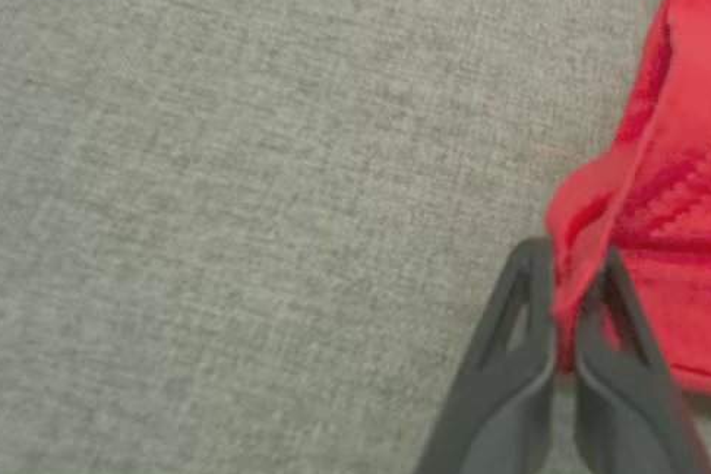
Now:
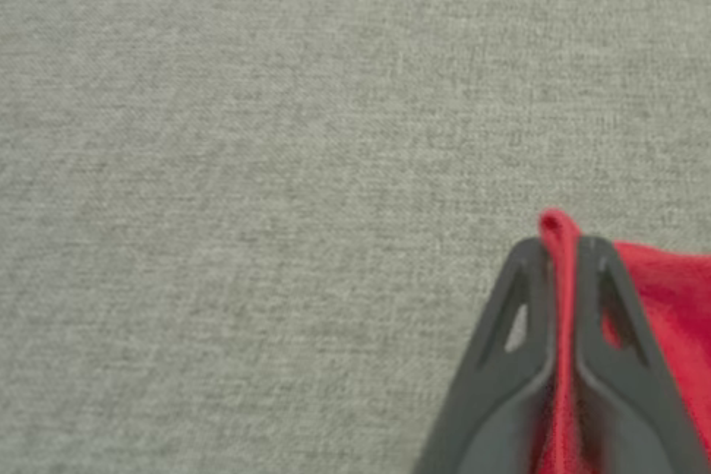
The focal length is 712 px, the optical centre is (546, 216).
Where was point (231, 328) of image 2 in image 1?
out of view
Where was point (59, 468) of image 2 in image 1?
out of view
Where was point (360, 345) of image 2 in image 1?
out of view
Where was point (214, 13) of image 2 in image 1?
out of view
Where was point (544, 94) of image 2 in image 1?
out of view
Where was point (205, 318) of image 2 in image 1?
out of view
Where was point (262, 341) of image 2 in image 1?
out of view
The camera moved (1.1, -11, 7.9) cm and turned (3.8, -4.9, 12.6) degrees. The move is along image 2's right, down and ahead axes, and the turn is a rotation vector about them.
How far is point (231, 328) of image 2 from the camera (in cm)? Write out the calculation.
In image 1: out of view, so can't triangulate
Estimated depth ~ 11.6 cm
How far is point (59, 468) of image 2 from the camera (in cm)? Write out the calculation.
In image 1: out of view, so can't triangulate
Estimated depth ~ 10.1 cm
